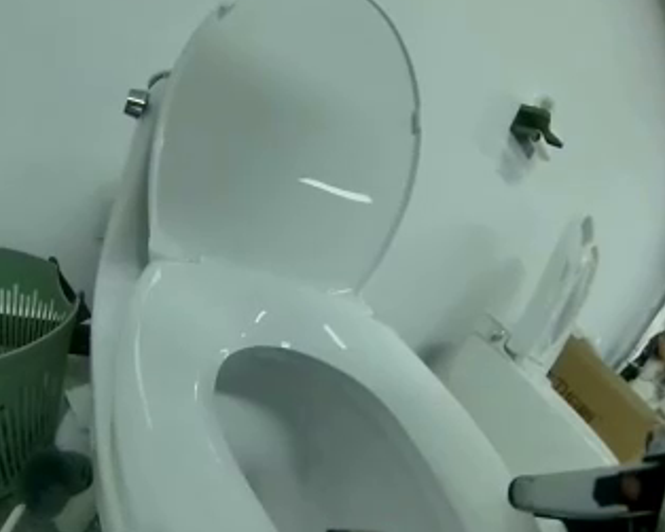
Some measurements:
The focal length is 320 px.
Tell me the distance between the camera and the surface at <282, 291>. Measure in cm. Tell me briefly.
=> It's about 38.4 cm away.
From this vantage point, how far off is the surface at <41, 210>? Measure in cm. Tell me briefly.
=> 47.4 cm, roughly.
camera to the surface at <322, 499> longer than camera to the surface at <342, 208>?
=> No
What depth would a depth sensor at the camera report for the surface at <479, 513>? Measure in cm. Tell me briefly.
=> I'd estimate 22.0 cm.
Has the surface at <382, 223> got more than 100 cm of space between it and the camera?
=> No
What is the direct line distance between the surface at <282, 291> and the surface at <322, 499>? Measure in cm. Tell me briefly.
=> Roughly 25.7 cm.
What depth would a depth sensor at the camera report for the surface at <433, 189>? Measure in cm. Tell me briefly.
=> 94.7 cm, roughly.
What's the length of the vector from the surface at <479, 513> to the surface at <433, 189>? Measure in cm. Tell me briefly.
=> ~84.5 cm
